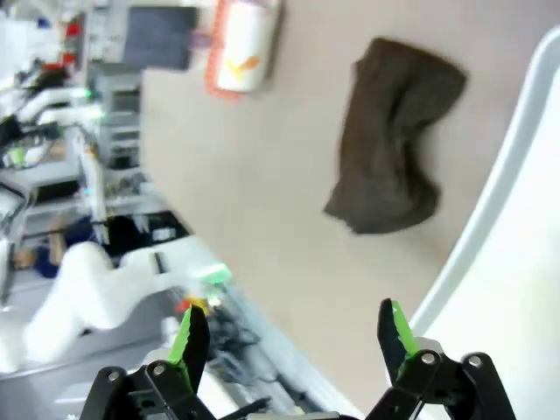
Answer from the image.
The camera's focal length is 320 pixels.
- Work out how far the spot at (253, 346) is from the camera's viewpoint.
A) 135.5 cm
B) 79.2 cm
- B)
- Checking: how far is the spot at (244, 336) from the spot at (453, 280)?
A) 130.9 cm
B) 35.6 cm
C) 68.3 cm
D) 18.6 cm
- C)
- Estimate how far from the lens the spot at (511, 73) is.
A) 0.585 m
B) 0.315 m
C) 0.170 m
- C)
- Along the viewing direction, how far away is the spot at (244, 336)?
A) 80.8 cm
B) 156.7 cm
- A)
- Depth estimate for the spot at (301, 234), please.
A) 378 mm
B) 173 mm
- A)
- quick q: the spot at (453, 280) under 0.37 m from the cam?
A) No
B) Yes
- B)
